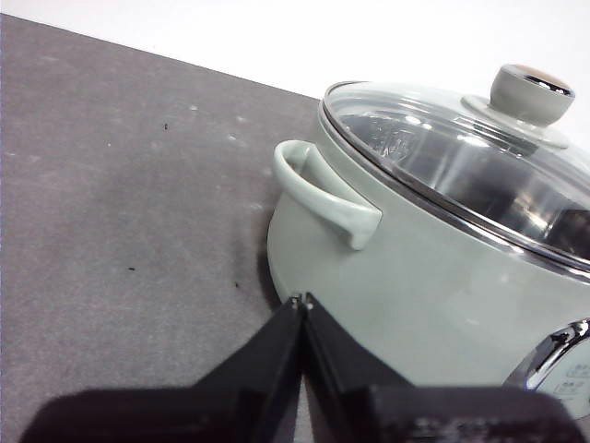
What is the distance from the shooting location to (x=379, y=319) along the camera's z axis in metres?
0.230

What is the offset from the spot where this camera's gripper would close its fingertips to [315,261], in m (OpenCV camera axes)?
(0.009, -0.003, 0.123)

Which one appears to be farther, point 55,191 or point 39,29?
point 39,29

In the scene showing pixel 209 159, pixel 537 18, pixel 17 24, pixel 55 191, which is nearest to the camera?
pixel 55 191

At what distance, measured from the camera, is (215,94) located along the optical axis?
0.619 metres

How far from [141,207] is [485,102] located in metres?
0.273

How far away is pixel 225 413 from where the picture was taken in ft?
0.174

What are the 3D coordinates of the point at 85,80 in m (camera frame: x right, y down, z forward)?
(-0.266, -0.173, 0.517)

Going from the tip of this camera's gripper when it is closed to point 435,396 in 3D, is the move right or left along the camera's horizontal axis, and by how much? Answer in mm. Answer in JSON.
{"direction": "right", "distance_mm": 18}

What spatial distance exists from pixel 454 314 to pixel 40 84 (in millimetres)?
496

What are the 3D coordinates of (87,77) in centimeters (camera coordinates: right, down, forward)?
(-26.8, -18.0, 52.5)

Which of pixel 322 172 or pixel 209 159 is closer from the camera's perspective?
pixel 322 172

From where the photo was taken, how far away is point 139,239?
1.046 ft

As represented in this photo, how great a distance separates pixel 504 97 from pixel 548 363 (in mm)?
153

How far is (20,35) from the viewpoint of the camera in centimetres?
57.3

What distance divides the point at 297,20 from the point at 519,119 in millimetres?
552

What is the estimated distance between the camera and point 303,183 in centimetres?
21.9

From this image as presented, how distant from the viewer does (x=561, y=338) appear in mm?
205

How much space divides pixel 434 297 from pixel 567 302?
5.9 centimetres

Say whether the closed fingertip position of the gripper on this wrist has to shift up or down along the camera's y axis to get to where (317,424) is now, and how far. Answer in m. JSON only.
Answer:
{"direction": "down", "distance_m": 0.021}

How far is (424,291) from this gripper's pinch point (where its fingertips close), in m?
0.101

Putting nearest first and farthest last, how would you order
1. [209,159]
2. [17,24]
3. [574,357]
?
1. [574,357]
2. [209,159]
3. [17,24]

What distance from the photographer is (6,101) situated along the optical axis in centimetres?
42.2

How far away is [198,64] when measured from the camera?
0.719 meters

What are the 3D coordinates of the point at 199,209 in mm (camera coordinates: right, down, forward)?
(-91, -11, 373)

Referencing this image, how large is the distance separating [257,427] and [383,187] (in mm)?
162

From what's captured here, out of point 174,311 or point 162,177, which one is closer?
point 174,311
